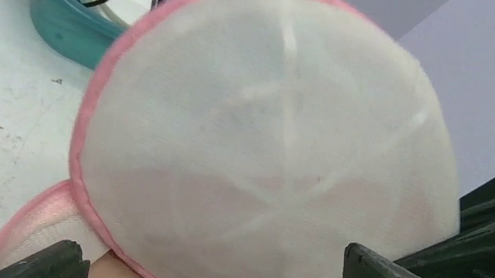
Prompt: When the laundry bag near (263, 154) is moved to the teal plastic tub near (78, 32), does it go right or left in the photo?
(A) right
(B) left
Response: B

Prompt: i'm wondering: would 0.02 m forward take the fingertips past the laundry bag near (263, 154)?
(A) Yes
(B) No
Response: B

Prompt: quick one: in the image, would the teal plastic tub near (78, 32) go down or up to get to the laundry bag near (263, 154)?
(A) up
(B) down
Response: B

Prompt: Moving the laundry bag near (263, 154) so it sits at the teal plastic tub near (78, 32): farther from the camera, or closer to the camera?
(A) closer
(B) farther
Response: B

